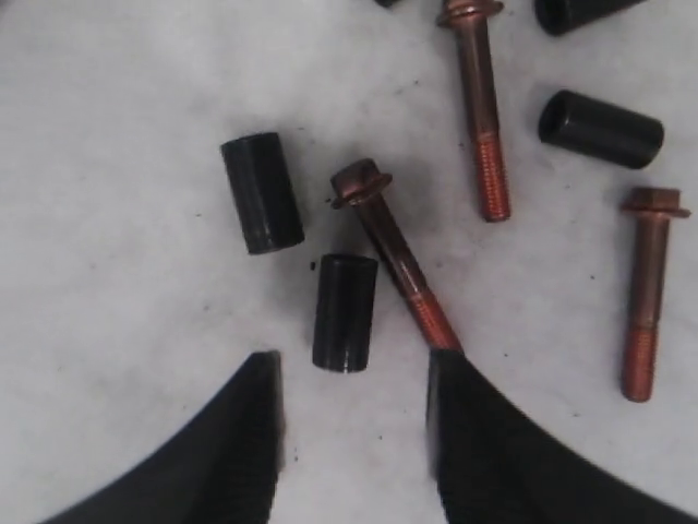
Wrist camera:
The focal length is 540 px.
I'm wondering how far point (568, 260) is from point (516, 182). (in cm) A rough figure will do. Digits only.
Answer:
3
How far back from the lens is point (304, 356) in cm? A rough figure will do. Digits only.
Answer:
17
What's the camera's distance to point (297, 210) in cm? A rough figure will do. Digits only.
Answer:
16
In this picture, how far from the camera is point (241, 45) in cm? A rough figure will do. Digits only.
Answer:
16
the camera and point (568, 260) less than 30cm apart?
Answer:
yes
